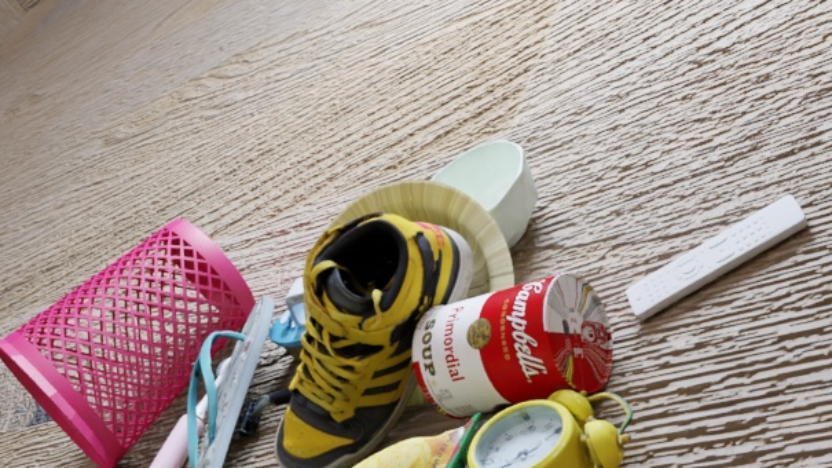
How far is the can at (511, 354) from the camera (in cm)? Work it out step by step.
Opposite edges: (412, 365), (610, 329)
True size ≈ 14.6 cm
Size in pixels = √((610 - 412)² + (365 - 329)²) = 201 px
Focal length ≈ 1260 px
Depth = focal length × true size / size in pixels = 1260 × 14.6 / 201 = 91.5 cm
